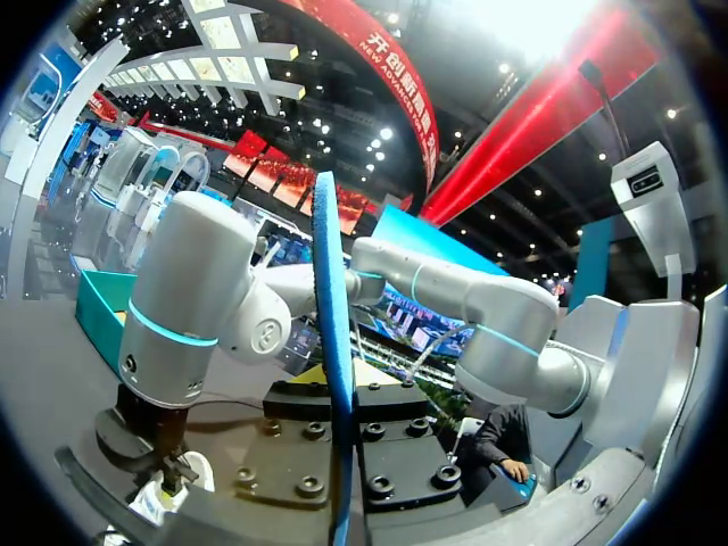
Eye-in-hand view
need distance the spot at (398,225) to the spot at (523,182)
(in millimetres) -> 3779 millimetres
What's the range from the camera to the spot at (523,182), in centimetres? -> 393.7 centimetres
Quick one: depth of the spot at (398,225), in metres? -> 2.372 metres
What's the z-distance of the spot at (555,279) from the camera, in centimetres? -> 565.5 centimetres
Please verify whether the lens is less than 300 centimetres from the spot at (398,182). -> nope
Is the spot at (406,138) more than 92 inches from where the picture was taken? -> yep
